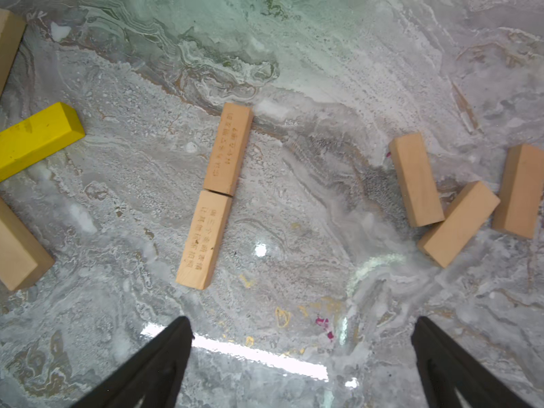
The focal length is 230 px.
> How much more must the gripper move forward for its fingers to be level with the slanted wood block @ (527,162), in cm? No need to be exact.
Approximately 13 centimetres.
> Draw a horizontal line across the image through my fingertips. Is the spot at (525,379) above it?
No.
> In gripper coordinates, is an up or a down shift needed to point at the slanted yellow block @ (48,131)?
You'd move up.
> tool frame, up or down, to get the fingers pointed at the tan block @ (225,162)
Go up.
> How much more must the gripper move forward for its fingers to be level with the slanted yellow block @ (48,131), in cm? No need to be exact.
Approximately 14 centimetres.
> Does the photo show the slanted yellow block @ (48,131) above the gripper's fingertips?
Yes.
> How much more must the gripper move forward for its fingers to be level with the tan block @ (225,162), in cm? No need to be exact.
Approximately 13 centimetres.
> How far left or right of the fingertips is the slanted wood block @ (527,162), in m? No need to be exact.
Probably 0.20 metres to the right.
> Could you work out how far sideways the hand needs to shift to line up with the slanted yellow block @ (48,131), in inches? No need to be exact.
Something like 9 inches to the left.
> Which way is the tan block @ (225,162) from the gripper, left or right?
I'd say left.
